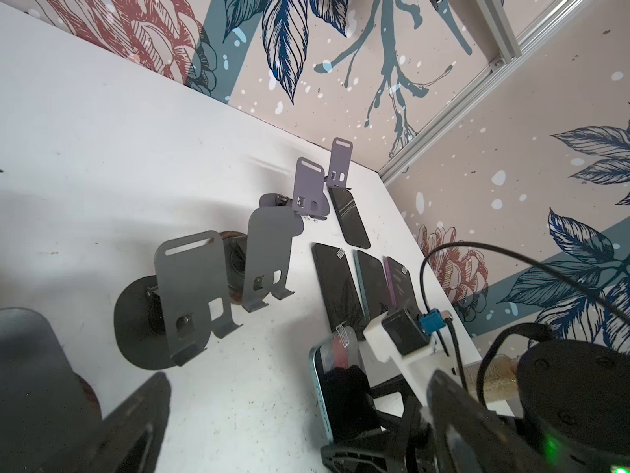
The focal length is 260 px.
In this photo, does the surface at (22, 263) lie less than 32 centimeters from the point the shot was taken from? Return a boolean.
True
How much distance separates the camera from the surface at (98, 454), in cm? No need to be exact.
6 centimeters.
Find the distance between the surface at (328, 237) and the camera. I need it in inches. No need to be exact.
19 inches.
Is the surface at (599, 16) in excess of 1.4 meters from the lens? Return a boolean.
False
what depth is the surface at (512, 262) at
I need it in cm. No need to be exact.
66 centimeters.
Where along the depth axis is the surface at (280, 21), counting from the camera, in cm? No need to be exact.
48 centimeters.
